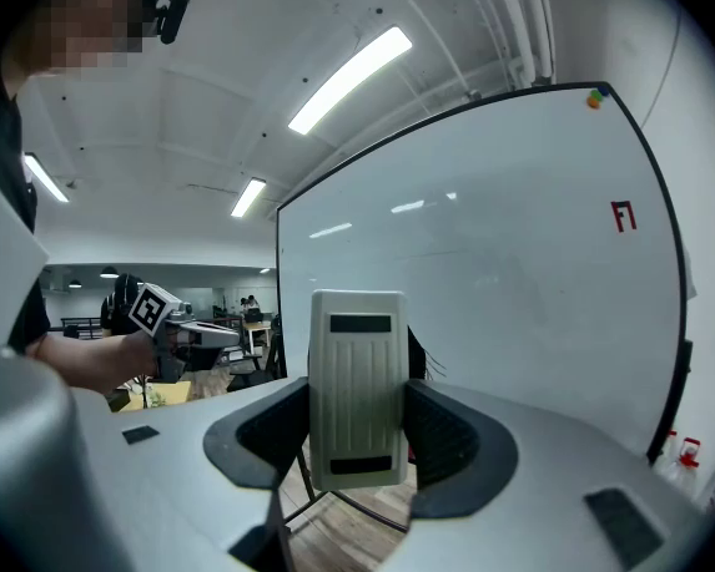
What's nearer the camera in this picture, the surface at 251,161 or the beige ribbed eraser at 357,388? The beige ribbed eraser at 357,388.
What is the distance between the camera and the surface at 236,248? Around 4.09 metres.
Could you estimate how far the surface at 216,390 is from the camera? Around 2.16 metres.
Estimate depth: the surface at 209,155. Around 2.30 metres.
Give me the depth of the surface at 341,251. Around 0.56 metres.
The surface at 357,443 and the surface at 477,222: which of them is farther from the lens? The surface at 477,222.
